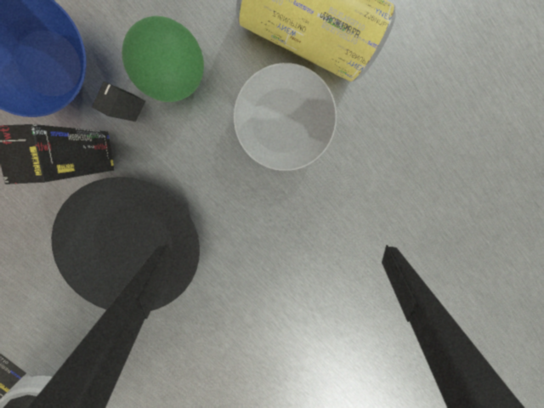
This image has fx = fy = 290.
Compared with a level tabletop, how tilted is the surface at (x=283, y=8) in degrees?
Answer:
34°
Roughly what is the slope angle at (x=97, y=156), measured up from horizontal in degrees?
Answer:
90°
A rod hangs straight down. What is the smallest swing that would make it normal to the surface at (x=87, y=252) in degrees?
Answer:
28°
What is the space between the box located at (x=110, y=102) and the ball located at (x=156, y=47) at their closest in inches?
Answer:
0.3 inches
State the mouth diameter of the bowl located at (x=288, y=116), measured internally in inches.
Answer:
3.6 inches
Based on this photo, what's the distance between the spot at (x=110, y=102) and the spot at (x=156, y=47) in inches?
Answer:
2.3 inches
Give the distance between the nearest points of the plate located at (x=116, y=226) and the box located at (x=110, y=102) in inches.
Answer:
2.1 inches
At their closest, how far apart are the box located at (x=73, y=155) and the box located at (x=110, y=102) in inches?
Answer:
0.9 inches
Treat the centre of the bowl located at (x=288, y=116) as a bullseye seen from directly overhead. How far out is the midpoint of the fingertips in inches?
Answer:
2.9 inches
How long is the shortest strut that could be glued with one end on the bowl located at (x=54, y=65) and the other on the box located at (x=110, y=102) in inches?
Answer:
0.9 inches
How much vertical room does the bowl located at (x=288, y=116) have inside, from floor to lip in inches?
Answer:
1.1 inches
